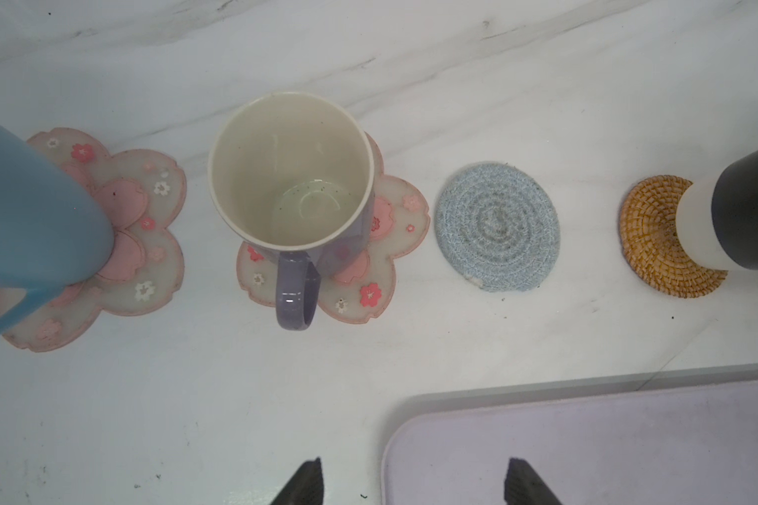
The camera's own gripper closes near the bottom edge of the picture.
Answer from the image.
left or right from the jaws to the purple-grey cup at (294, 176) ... Left.
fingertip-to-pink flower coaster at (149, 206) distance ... 27.9 cm.
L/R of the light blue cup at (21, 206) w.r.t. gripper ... Left.
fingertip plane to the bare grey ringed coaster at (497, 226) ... 21.1 cm.
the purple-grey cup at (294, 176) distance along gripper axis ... 19.9 cm.
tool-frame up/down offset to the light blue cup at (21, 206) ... Up: 4.7 cm.
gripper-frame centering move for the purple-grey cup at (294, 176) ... Left: 9.1 cm, up: 4.6 cm.
